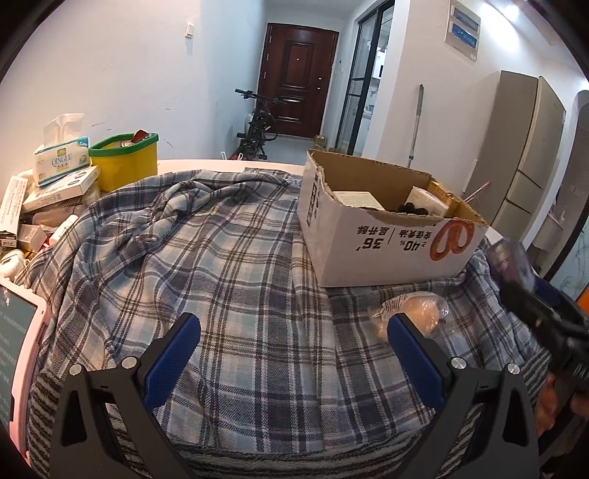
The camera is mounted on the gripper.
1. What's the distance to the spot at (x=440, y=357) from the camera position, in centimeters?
7 cm.
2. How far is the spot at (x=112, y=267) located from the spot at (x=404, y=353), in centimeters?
25 cm.
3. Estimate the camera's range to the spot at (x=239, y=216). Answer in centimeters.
30 cm.
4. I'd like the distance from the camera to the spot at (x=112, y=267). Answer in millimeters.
173 mm.
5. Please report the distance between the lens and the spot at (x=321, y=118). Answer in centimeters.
358 cm.
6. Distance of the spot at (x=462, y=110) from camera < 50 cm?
No.
